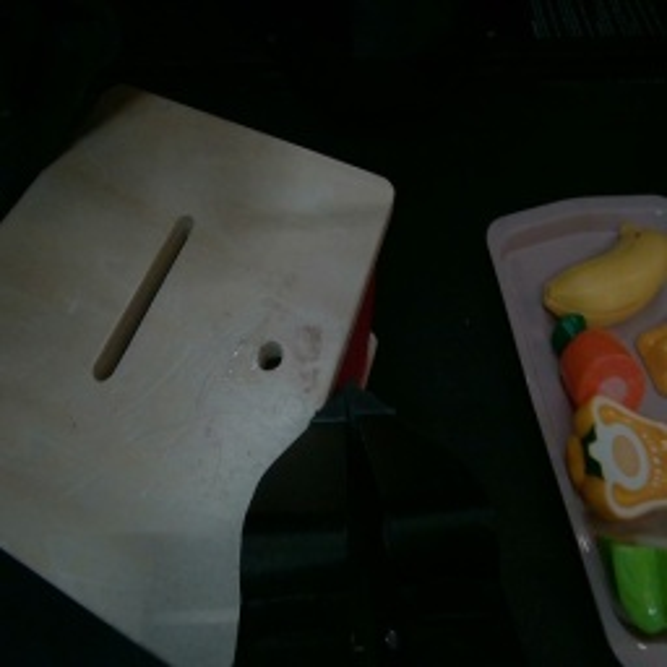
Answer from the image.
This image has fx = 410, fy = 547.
Tell me the distance from the camera to the toy carrot located at [613, 368].
Answer:
Approx. 24.1 cm
Give me the depth of pixel [517, 183].
Answer:
Approx. 34.6 cm
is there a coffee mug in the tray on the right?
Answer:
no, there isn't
how far is it pixel [501, 241] to the toy carrot located at [613, 368]
Answer:
Approx. 10.6 cm
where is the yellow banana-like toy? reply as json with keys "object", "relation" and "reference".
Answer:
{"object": "yellow banana-like toy", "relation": "in", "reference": "tray"}
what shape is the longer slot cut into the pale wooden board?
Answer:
it's a long, narrow slot with rounded ends.
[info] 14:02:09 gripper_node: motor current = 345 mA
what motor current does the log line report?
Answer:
345 mA
